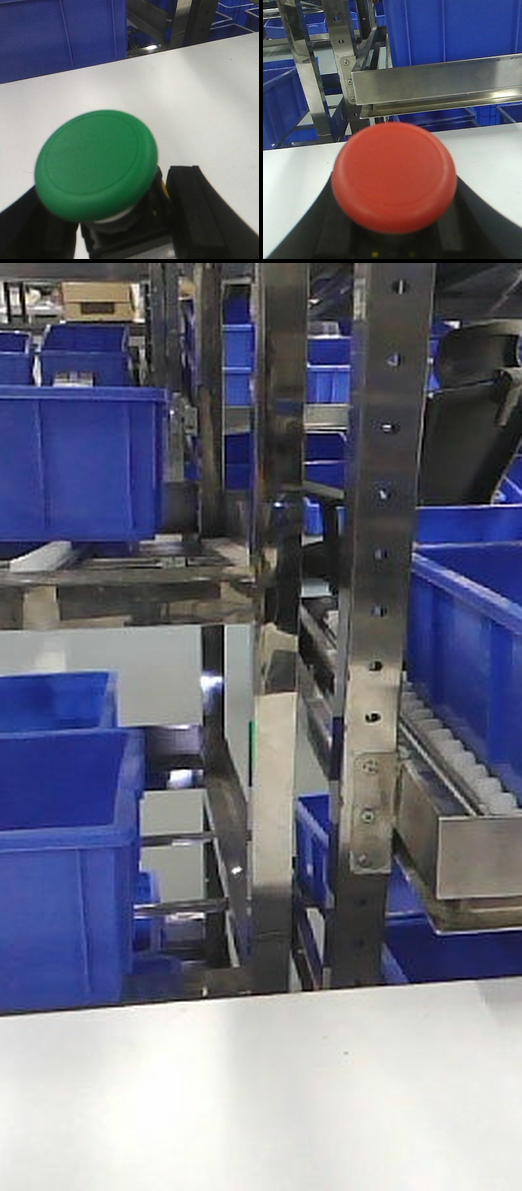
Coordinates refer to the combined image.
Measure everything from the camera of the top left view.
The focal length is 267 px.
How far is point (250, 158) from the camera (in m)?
0.39
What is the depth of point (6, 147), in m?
0.40
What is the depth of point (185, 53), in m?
0.56
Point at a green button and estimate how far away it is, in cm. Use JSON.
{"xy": [96, 162], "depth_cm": 7.7}
